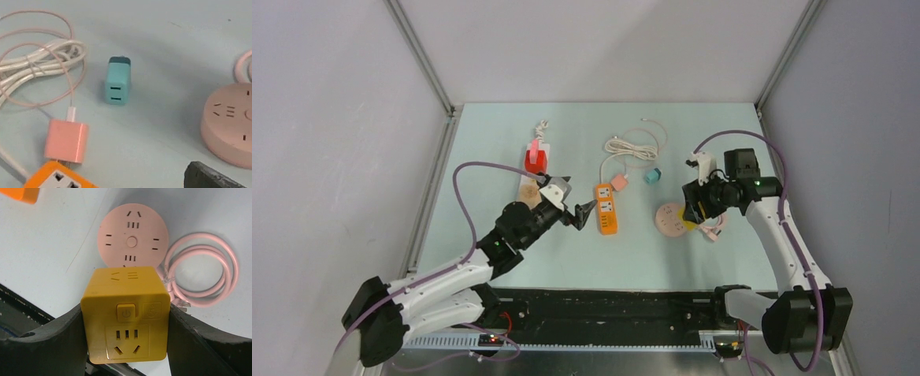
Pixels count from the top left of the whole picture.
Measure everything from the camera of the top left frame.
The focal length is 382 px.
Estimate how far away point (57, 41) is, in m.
0.53
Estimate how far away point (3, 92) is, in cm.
47.1
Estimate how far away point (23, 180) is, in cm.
41.4
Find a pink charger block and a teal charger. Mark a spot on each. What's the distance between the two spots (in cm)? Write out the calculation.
Pink charger block: pixel (66, 139), depth: about 40.1 cm
Teal charger: pixel (117, 80), depth: about 44.6 cm
Difference in the image plane: about 9.0 cm
Depth difference = 44.6 - 40.1 = 4.5 cm
Straight-line distance = sqrt(difference in the image plane^2 + depth difference^2) = sqrt(9.0^2 + 4.5^2) = 10.1 cm
